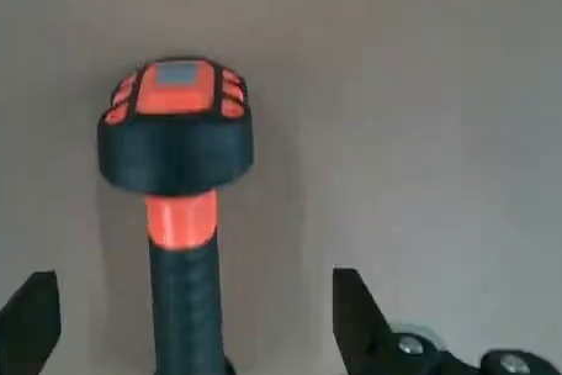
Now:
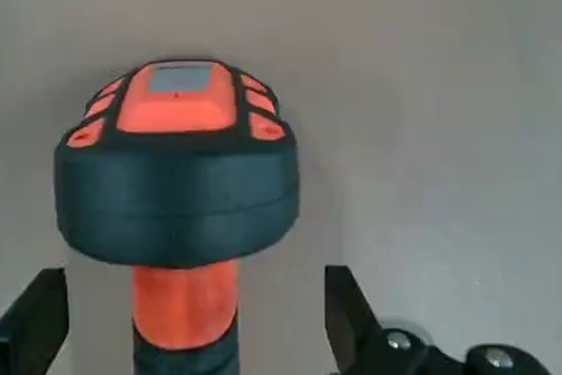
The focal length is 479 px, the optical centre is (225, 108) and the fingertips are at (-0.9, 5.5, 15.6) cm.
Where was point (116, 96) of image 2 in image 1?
[133, 88]
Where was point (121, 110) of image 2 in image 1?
[138, 98]
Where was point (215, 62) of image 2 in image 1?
[204, 60]
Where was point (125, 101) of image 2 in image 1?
[140, 92]
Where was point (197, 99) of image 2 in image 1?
[188, 90]
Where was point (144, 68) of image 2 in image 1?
[151, 66]
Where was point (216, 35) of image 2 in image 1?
[205, 38]
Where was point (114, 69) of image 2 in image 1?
[128, 65]
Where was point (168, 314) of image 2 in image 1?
[171, 226]
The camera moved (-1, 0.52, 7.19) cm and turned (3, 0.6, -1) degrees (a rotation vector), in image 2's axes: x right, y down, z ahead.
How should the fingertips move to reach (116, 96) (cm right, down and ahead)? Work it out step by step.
Same point in image 1: (133, 88)
Lens distortion: small
Without the rotation = (133, 88) rotated by (-3, -0.6, 1) degrees = (128, 111)
Shift in y = 111 − 96 = 15 px
Pixels from centre = 111 − 108 = 3 px
Depth = (focal length × move down − pixels from centre × move ahead) / shift = (479 × 0.52 − 3 × 7.19) / 15 = (249.08 − 21.57) / 15 = 227.51 / 15 = 15.2 cm
Right of the camera = (x − centre x) × depth / focal length = (116 − 225) × 15.2 / 479 = -3.5 cm
Down from the camera = (y − centre y) × depth / focal length = (96 − 108) × 15.2 / 479 = -0.4 cm
Offset = (right, down, depth) − fingertips = (-3.5, -0.4, 15.2) − (-0.9, 5.5, 15.6) = (-2.6, -5.9, -0.4) cm
If I closed now, would that point be between the fingertips? no
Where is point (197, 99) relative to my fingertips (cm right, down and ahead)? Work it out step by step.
Same point in image 1: (188, 90)
Lens distortion: small, but the point shifts too little to triangulate reliably
Estimated depth ≈ 13.9 cm
Right of the camera = (x − centre x) × depth / focal length = (197 − 225) × 13.9 / 479 = -0.8 cm
Down from the camera = (y − centre y) × depth / focal length = (99 − 108) × 13.9 / 479 = -0.3 cm
Offset = (right, down, depth) − fingertips = (-0.8, -0.3, 13.9) − (-0.9, 5.5, 15.6) = (0.1, -5.8, -1.7) cm
If I closed now, would that point be between the fingertips? no
